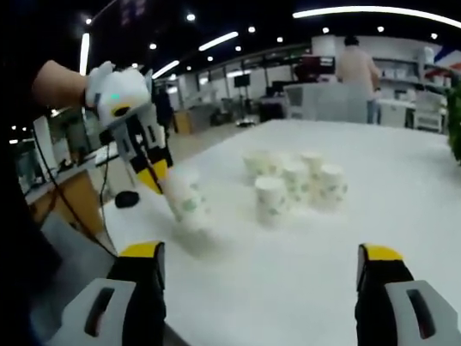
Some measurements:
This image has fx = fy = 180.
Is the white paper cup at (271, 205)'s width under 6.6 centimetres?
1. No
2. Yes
2. Yes
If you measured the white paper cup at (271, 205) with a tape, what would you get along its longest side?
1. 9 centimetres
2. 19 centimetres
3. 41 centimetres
1. 9 centimetres
